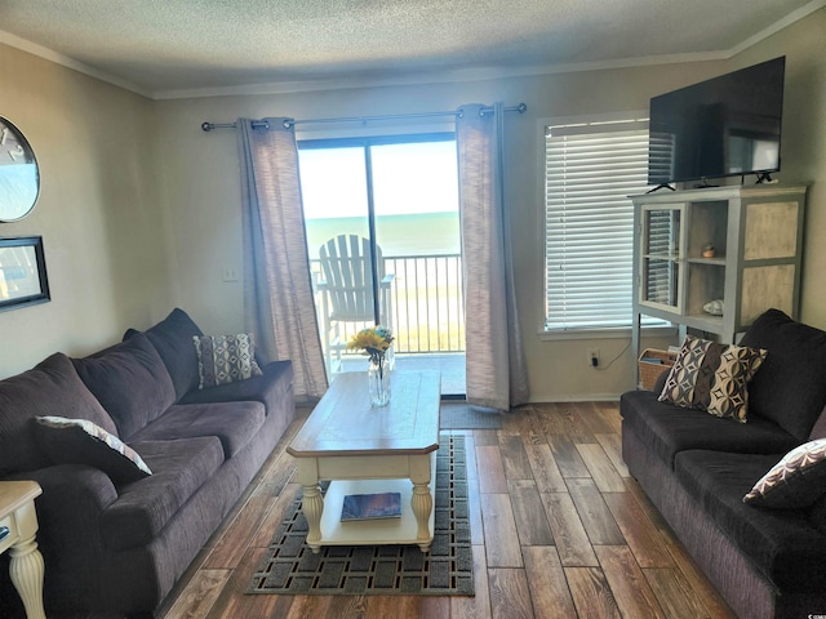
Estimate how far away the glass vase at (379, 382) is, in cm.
280.5
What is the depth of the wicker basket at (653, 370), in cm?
357.4
